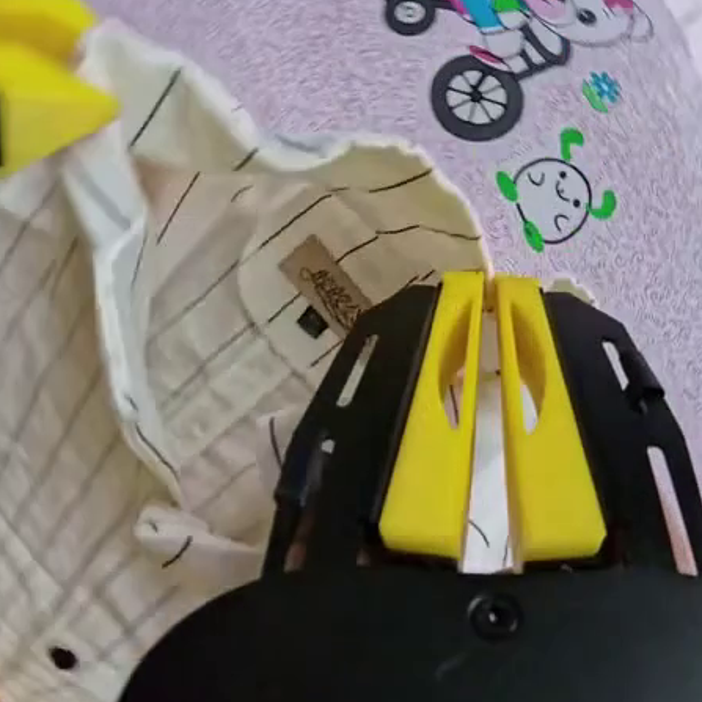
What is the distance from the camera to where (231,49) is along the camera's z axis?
0.686 ft

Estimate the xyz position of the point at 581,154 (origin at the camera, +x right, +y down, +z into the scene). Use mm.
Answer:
(109, -95, 178)

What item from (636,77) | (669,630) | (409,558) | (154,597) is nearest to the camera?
(669,630)

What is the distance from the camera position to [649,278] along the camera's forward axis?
6.97 inches

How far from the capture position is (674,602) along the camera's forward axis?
41 millimetres

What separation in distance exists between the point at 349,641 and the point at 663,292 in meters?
0.207

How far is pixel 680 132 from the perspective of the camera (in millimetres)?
166

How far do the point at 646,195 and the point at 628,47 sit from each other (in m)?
0.089

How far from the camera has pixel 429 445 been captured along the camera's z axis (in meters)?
0.075

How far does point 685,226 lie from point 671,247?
15mm

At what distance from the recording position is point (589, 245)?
18.3 cm

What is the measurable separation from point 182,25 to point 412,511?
0.281 m

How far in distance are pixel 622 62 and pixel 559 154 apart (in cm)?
7.3

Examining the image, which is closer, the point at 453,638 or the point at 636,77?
the point at 453,638

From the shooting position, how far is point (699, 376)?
0.574 ft

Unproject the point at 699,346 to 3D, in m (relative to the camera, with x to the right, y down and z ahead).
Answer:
(0.171, 0.004, 0.174)

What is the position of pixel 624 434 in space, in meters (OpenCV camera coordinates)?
(0.047, 0.016, 0.067)

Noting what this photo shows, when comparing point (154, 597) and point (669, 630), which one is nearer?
point (669, 630)

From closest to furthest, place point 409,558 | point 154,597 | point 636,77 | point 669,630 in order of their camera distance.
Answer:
point 669,630, point 409,558, point 636,77, point 154,597

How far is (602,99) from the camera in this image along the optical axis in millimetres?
173

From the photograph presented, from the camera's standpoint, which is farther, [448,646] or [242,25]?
[242,25]

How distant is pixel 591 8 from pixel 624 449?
24.6cm

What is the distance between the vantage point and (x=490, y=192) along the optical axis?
18.9cm
